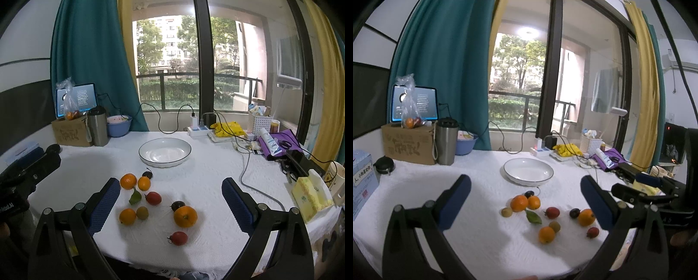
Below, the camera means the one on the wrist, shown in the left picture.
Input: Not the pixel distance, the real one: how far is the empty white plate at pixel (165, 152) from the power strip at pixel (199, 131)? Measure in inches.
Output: 8.2 in
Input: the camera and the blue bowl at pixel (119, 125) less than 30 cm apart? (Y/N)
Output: N
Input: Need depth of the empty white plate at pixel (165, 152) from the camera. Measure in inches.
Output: 18.0 in
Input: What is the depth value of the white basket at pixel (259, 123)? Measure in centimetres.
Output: 47.0 cm
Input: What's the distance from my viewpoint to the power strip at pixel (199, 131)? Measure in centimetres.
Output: 57.9 cm
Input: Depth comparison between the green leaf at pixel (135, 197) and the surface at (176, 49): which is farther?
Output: the surface at (176, 49)
